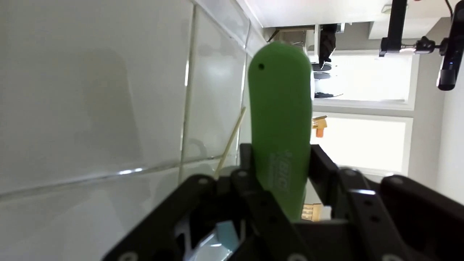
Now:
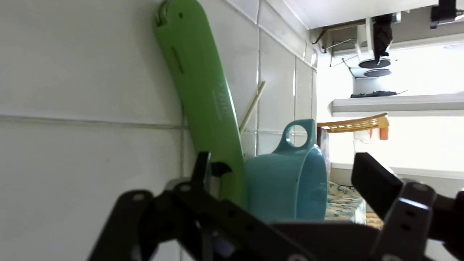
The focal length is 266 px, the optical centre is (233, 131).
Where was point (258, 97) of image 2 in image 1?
[240, 120]
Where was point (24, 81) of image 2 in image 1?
[42, 146]
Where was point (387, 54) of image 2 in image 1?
[329, 60]
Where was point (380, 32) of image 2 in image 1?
[326, 39]
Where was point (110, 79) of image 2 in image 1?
[122, 127]
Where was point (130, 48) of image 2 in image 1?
[142, 90]
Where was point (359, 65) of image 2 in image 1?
hidden
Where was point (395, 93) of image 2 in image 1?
[332, 96]
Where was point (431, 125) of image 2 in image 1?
[360, 128]
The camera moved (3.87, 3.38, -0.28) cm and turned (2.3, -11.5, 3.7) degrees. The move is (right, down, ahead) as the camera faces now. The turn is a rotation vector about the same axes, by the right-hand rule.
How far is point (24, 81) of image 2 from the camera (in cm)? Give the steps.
Same point in image 1: (42, 146)
Lens distortion: small
Corrected for the turn = (42, 146) rotated by (-2.3, 11.5, -3.7) degrees = (115, 164)
Shift in x = 115 − 24 = 91 px
Pixels from centre = 115 − 233 = -118 px
Depth = (focal length × move right − pixels from centre × move ahead) ÷ shift = (266 × 3.87 − (-118) × (-0.28)) ÷ 91 = (1029.42 − 33.04) ÷ 91 = 996.38 ÷ 91 = 10.9 cm
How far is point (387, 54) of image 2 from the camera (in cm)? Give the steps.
Same point in image 1: (329, 60)
Lens distortion: small
Corrected for the turn = (329, 60) rotated by (-2.3, 11.5, -3.7) degrees = (388, 57)
Shift in y = 57 − 54 = 3 px, too small to triangulate
Estimated depth ≈ 410.9 cm
